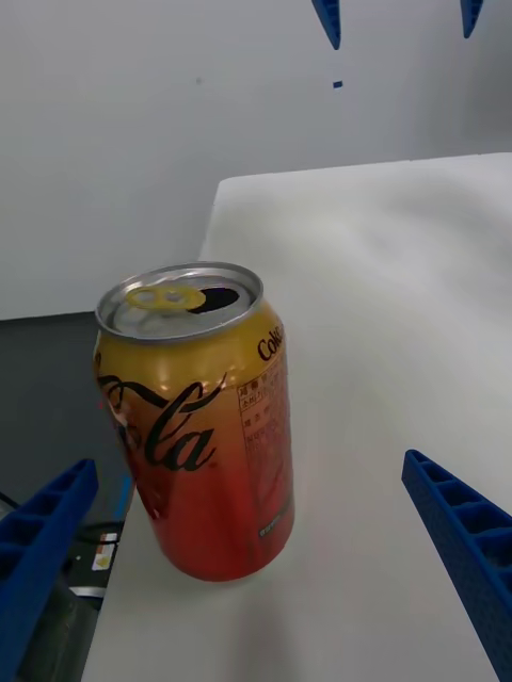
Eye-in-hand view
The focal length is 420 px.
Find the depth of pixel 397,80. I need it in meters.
1.394 m
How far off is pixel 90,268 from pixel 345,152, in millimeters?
1173 mm
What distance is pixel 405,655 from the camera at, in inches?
6.5 in
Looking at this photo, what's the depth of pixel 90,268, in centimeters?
186.6 cm
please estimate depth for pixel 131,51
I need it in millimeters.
1336 mm
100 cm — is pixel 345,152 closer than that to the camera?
no
